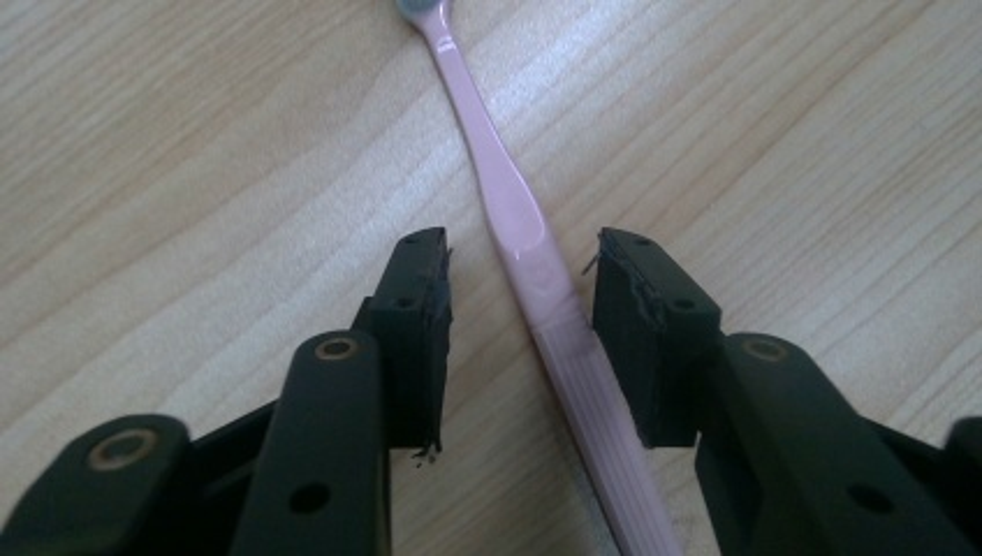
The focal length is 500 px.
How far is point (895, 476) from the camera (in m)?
0.052
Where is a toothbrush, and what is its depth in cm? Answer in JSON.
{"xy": [570, 350], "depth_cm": 12.0}
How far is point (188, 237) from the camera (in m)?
0.116
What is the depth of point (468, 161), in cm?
12.0
